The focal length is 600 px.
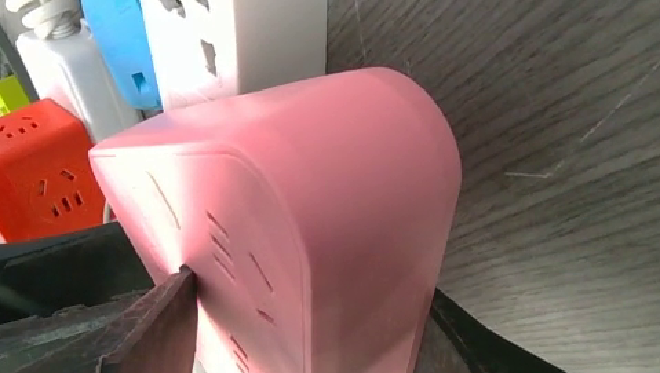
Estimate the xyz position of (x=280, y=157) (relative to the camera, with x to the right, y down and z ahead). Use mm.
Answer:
(-8, -4, 94)

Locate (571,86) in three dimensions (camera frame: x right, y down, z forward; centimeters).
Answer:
(4.7, -2.0, 11.9)

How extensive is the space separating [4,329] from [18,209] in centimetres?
13.0

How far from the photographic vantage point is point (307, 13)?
0.522 feet

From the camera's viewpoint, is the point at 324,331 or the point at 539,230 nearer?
the point at 324,331

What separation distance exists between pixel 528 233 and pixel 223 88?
0.088 m

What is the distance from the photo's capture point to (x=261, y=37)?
0.153 meters

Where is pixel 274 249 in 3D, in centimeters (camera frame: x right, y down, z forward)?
(-0.9, 1.1, 10.0)

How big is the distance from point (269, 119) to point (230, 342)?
0.068 metres

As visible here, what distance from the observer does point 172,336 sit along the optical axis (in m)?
0.116

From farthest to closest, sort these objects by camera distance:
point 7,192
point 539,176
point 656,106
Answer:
point 7,192, point 539,176, point 656,106

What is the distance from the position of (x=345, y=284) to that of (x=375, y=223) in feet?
0.038

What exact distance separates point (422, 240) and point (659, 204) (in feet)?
0.157

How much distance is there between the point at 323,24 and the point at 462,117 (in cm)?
4.8

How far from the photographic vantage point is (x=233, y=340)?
0.461 feet

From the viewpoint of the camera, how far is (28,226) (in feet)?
0.914

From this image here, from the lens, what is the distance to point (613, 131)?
0.381ft

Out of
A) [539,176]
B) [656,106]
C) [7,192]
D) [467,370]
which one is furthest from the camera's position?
[7,192]

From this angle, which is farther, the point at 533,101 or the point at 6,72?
the point at 6,72

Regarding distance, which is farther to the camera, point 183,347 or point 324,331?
point 183,347

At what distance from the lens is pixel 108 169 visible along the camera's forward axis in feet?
0.536

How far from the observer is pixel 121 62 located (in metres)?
0.256

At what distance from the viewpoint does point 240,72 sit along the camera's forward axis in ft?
0.510
